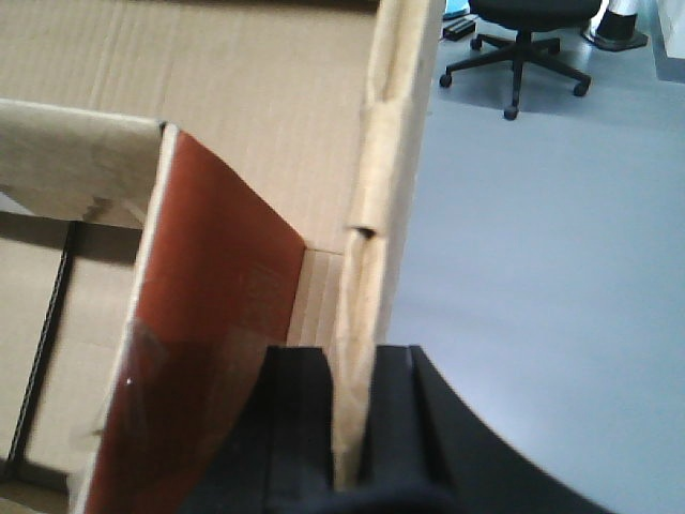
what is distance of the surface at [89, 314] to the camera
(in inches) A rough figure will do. approximately 11 inches
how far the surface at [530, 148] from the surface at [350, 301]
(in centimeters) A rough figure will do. approximately 133 centimeters
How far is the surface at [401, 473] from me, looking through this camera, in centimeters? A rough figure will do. approximately 7 centimeters
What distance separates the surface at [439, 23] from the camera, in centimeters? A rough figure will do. approximately 17 centimeters
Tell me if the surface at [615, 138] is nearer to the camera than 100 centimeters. no
